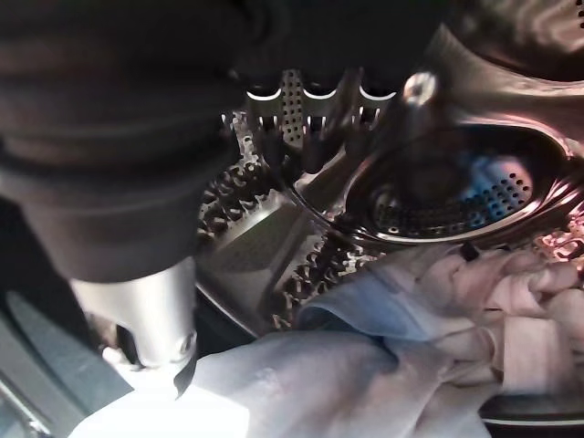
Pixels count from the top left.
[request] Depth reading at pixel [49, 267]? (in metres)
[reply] 0.106m
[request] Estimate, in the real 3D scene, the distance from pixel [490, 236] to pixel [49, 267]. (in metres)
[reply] 0.540m
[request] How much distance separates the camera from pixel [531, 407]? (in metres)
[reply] 0.121m
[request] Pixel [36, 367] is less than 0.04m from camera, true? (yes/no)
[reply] No
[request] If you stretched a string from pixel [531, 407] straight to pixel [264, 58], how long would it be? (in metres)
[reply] 0.170m
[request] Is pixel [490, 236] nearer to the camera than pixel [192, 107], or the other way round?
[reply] Pixel [192, 107]
